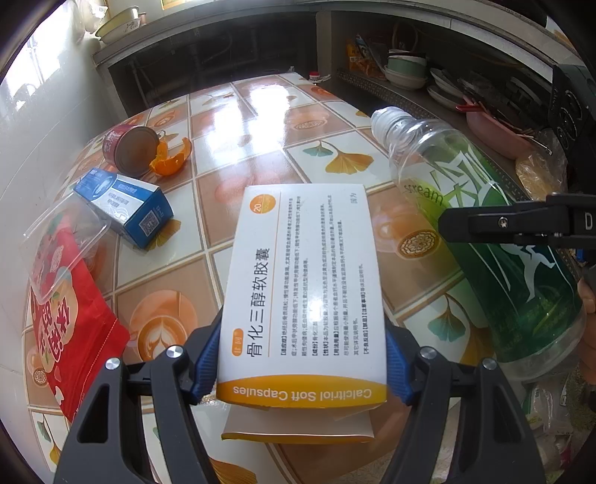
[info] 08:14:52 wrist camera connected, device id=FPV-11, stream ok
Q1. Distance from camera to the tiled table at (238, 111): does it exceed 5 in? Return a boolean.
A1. true

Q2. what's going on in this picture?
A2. a black gripper is at a white and orange box of soft capsules over a tiled surface, with a green bottle, a red packet, a small blue box and a can lying around it.

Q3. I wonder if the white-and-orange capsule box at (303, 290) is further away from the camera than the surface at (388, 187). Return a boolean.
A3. false

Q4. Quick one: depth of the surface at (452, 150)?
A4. 4.4 in

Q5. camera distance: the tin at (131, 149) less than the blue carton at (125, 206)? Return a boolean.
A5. false

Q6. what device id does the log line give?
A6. FPV-11

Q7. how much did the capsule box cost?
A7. can't tell the price from the photo.

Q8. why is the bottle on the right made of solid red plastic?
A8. it isn't red, it's clear and green

